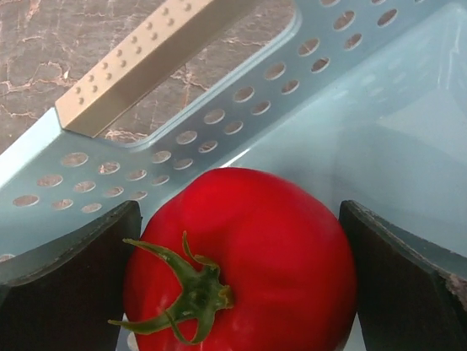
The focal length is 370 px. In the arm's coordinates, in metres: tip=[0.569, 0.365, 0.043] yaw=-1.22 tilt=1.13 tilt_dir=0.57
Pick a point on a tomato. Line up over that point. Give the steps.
Tomato: at (254, 292)
Where the gripper would land: (240, 207)
Offset right in the picture ≈ 0.026 m
Offset up in the picture ≈ -0.025 m
Picture right, in the arm's axes = (cos(yaw), sin(yaw)) = (cos(-1.22), sin(-1.22)) = (0.344, -0.939)
Picture up, in the arm's axes = (-sin(yaw), cos(yaw)) = (0.939, 0.344)
Move = offset right · picture right + offset up · picture up = 0.026 · (0.344, -0.939) + (-0.025) · (0.939, 0.344) = (-0.015, -0.033) m
New position = tip + move = (0.569, 0.365) + (-0.015, -0.033) = (0.554, 0.332) m
Length of the move = √((-0.015)² + (-0.033)²) = 0.036 m
Lined up before the move (within 0.02 m)? 0.036 ≥ 0.02, so no
